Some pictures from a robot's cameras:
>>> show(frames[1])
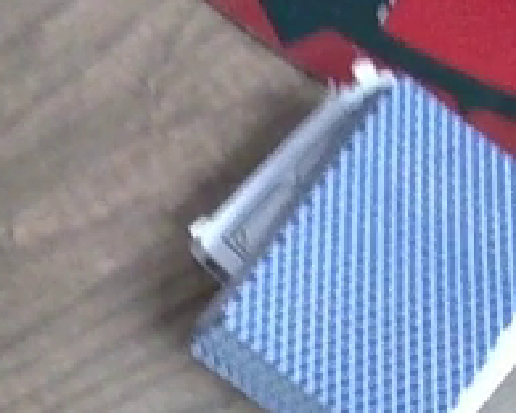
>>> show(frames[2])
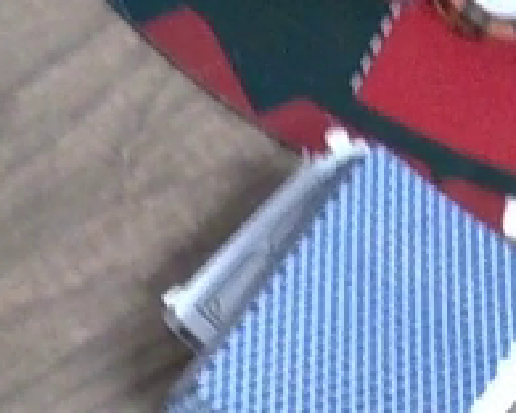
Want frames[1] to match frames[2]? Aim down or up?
Up
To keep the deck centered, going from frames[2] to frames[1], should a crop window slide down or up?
Up
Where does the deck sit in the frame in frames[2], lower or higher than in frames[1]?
Lower
